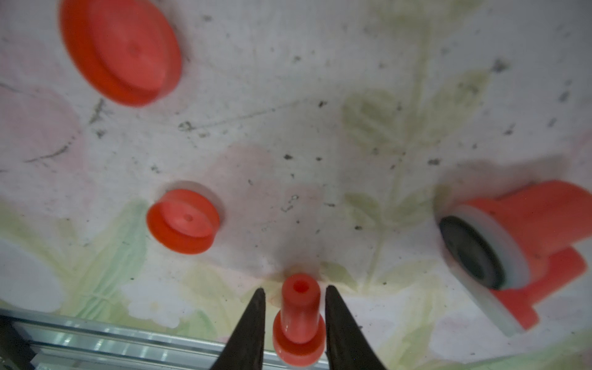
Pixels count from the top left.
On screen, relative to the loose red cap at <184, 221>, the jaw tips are lower.
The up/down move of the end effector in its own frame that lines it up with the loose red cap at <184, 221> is 3.4 cm up.
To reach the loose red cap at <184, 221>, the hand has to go left.
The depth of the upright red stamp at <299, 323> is 8.8 cm.
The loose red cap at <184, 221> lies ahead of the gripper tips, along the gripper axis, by 0.8 cm.
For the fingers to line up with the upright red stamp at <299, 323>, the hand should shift 0.2 cm to the right.
